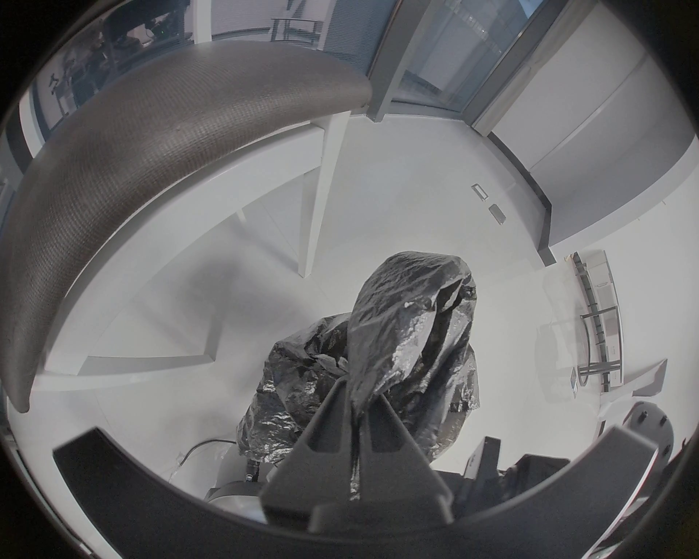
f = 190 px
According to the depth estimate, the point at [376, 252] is 0.584 m from the camera.
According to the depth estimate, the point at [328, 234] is 0.560 m from the camera.
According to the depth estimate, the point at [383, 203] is 0.664 m from the camera.
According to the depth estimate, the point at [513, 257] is 0.837 m from the camera.
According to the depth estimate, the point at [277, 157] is 0.127 m from the camera.
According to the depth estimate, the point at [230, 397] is 0.354 m from the camera.
